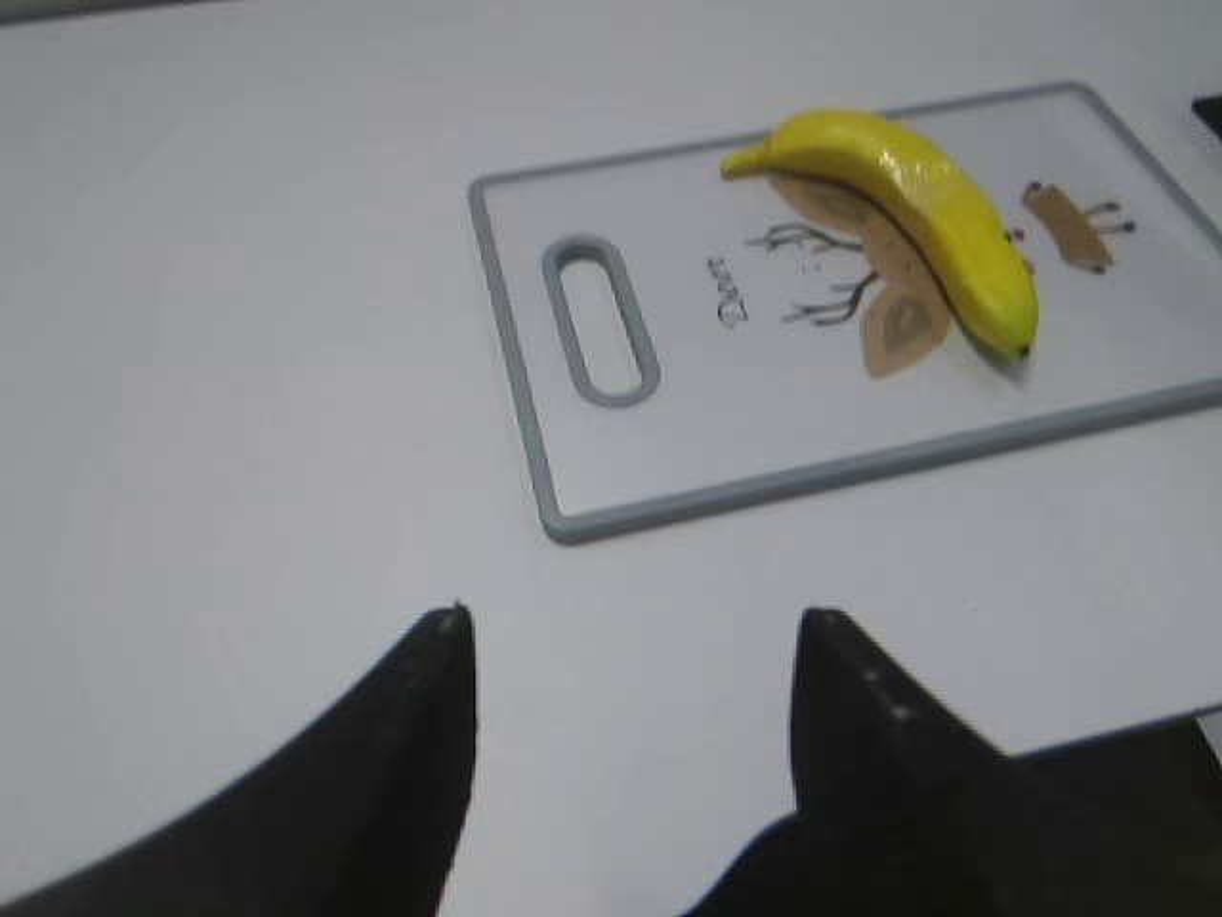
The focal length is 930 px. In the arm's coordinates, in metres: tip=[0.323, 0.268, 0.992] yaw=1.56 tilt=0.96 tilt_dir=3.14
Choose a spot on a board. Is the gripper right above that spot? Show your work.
Board: at (573, 516)
Spot straight below the gripper: below the image
Gap right in the image ≈ -0.023 m
Gap up in the image ≈ 0.152 m
Image right, in the arm's axes = (cos(yaw), sin(yaw)) = (cos(1.56), sin(1.56)) = (0.011, 1.000)
Image up, in the arm's axes = (-sin(yaw), cos(yaw)) = (-1.000, 0.011)
Move = gap right × image right + gap up × image up = -0.023 × (0.011, 1.000) + 0.152 × (-1.000, 0.011) = (-0.152, -0.021) m
Target = tip + move = (0.323, 0.268) + (-0.152, -0.021) = (0.171, 0.247) m
Distance to move = √((-0.152)² + (-0.021)²) = 0.153 m
Lined up (within 0.02 m)? 0.153 ≥ 0.02, so no
